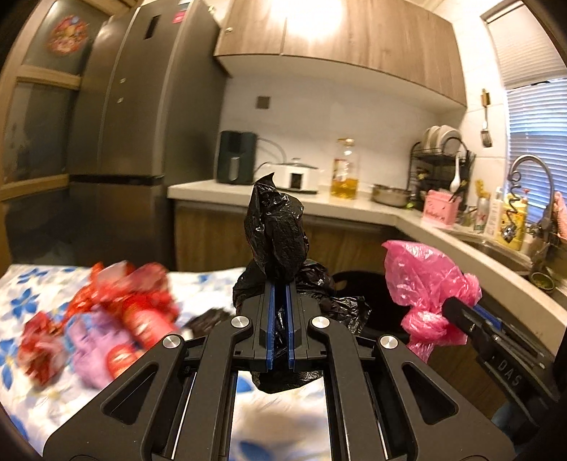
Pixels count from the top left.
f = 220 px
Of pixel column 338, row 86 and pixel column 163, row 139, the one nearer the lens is pixel column 163, row 139.
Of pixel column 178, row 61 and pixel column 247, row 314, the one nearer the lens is pixel column 247, row 314.
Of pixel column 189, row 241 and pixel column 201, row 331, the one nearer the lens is pixel column 201, row 331.
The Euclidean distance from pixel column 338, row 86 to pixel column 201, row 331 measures 1507 mm.
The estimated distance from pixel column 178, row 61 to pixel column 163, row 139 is 355 mm.
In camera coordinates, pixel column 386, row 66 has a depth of 834 mm.
